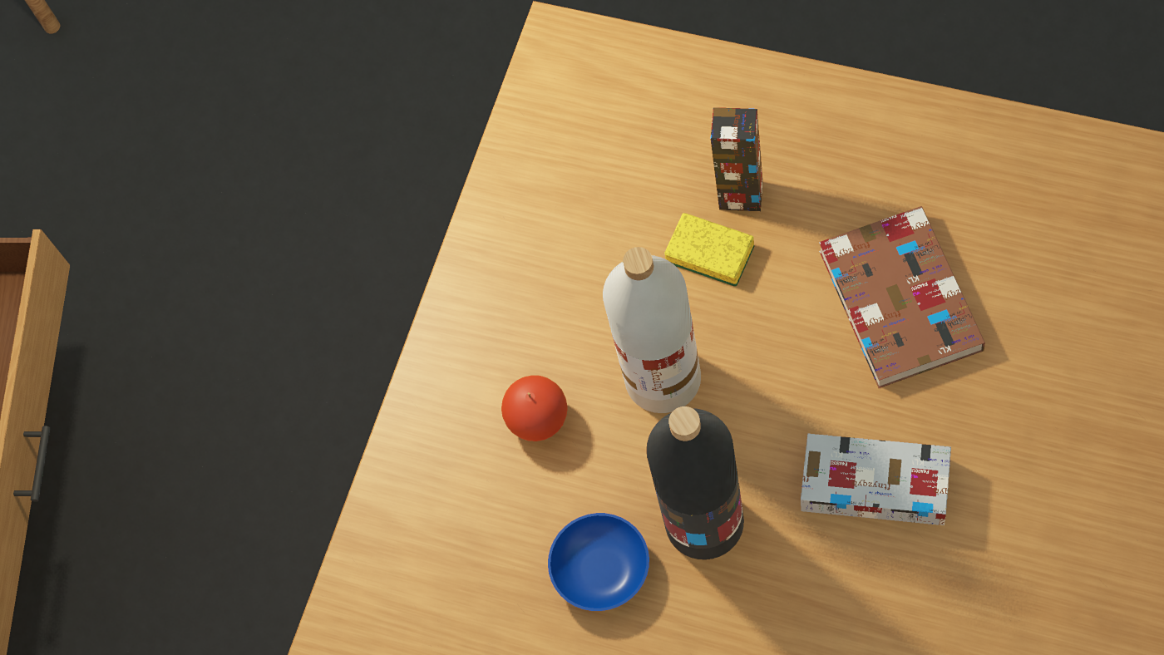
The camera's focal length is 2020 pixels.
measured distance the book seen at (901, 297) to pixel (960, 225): 0.13 m
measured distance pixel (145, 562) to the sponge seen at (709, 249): 1.16 m
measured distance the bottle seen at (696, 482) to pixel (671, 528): 0.17 m
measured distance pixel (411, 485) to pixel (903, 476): 0.55 m
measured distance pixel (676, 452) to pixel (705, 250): 0.42 m
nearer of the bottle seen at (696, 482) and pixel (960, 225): The bottle seen at (696, 482)
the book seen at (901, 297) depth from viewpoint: 2.30 m
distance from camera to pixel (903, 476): 2.19 m
